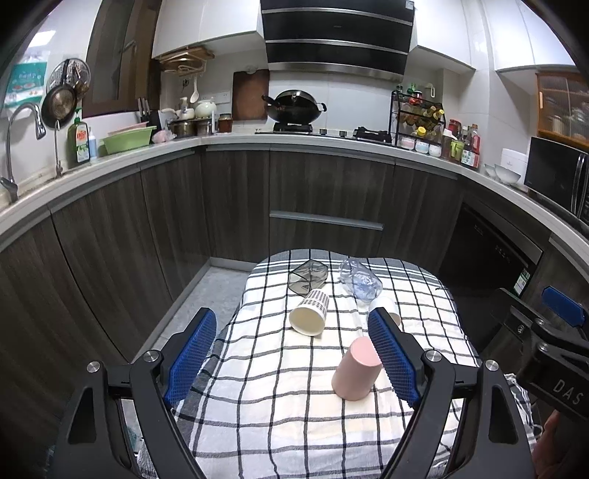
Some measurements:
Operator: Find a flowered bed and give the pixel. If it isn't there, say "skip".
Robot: skip
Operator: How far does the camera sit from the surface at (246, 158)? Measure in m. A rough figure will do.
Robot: 1.04
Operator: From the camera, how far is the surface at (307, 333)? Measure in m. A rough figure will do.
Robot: 0.44
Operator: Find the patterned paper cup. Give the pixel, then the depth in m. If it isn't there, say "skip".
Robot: (310, 311), 0.42 metres
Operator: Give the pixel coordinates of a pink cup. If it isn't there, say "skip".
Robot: (355, 370)
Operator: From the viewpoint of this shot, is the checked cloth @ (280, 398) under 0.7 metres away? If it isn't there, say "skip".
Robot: yep
